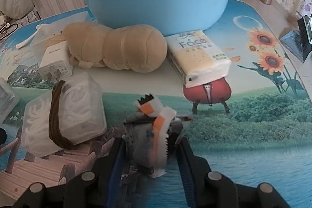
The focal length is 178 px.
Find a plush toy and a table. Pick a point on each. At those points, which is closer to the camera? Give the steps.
Plush toy: pixel (115, 48), depth ≈ 14.8 cm
Table: pixel (283, 147), depth ≈ 11.1 cm
Compare the depths: 11.1 < 14.8
Closer to the camera: table
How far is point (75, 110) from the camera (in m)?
0.123
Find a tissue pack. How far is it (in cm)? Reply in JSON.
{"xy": [196, 54], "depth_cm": 15.2}
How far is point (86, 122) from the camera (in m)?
0.118
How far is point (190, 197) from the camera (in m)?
0.072
